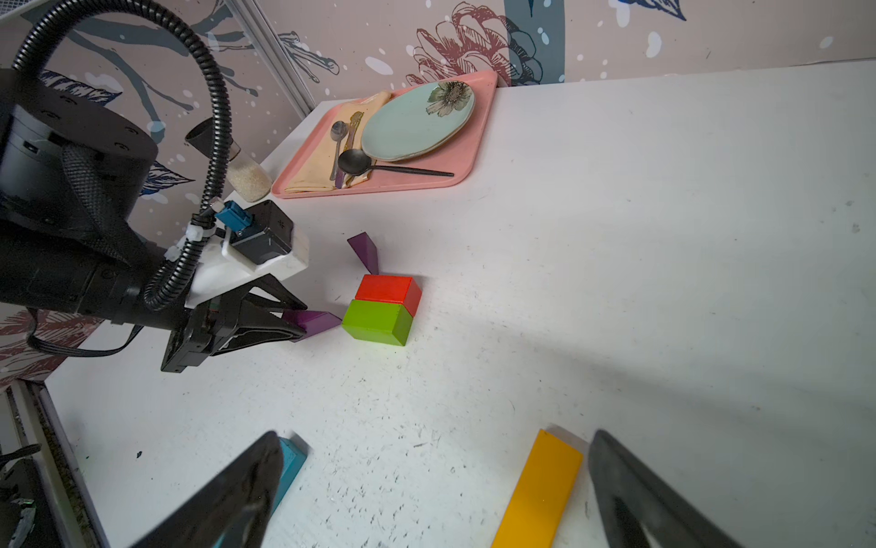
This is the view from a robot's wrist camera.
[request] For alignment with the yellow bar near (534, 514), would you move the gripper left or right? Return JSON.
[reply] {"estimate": "right"}
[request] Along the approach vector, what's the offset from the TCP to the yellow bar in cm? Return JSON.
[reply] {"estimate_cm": 4.5}
